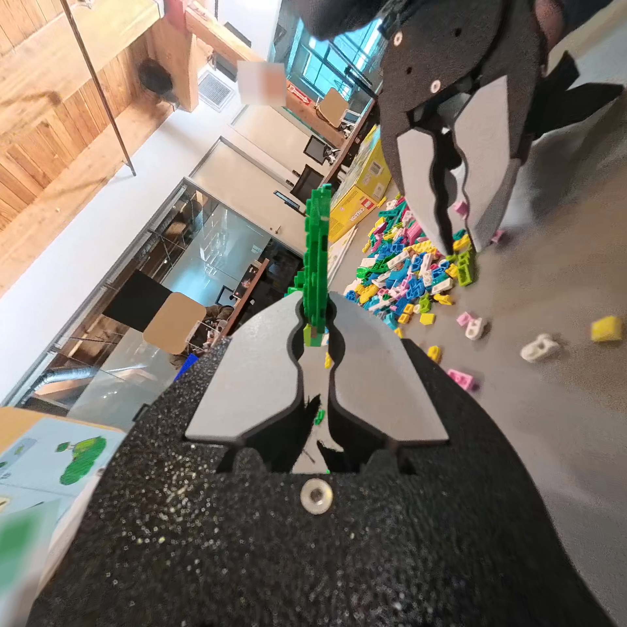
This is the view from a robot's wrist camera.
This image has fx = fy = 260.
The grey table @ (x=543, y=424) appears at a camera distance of 10.8 cm.
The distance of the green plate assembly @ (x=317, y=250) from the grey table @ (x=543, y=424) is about 11.6 cm.
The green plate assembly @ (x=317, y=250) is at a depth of 9.6 cm.
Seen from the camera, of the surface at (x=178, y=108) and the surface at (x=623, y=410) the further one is the surface at (x=178, y=108).
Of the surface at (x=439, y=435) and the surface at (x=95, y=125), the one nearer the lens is the surface at (x=439, y=435).
